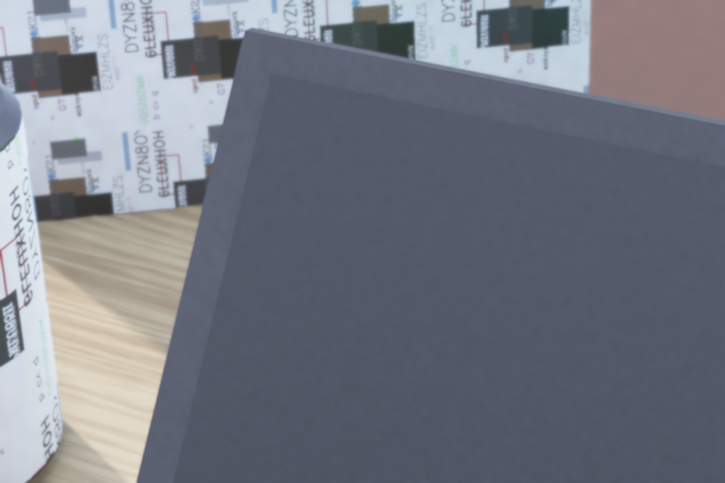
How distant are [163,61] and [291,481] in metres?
0.290

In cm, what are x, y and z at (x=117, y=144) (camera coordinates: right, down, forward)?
(-8.2, -3.3, 71.6)

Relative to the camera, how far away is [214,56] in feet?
2.315

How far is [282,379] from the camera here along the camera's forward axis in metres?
0.443

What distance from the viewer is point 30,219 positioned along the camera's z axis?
572 millimetres

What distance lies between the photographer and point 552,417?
41.8 centimetres

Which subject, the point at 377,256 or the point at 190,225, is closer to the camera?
the point at 377,256

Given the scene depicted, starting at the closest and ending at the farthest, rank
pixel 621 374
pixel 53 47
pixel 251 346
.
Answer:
pixel 621 374 < pixel 251 346 < pixel 53 47

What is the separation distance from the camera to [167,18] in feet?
2.284

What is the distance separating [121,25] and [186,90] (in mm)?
32

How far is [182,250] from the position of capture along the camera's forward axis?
0.709m

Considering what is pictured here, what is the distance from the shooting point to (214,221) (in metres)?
0.454

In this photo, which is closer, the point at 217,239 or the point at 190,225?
the point at 217,239

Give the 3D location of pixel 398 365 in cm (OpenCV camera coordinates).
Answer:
(0.7, 2.5, 43.3)

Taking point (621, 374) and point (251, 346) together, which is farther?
point (251, 346)

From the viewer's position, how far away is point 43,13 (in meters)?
0.689

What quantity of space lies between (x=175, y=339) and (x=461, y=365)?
0.066 metres

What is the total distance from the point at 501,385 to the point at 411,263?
3.1cm

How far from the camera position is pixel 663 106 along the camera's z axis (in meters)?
1.120

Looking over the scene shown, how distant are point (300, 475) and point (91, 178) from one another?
0.301 metres

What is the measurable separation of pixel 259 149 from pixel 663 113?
0.088 m

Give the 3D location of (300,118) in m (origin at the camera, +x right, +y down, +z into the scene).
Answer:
(-0.013, -0.026, 0.447)

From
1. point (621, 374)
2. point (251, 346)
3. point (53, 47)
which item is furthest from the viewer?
point (53, 47)
